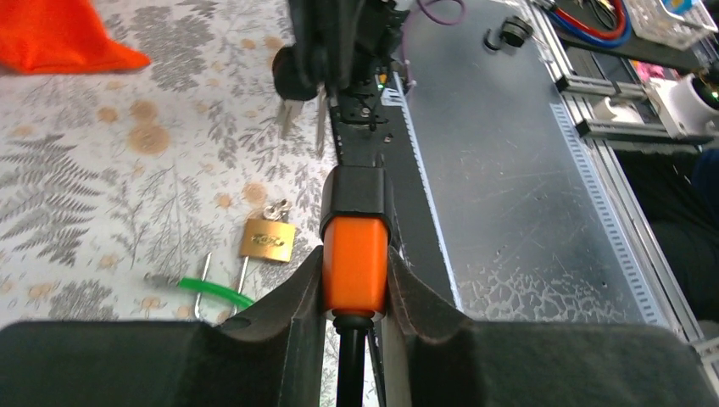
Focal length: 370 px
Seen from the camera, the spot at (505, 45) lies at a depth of 76.9 cm.
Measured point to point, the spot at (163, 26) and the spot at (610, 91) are 87.4 cm apart.
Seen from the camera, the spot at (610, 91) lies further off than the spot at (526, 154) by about 14.3 cm.
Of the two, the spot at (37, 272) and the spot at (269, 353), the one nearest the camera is the spot at (269, 353).
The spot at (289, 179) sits 48.0 cm from the camera.
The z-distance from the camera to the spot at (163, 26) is 51.2 cm.
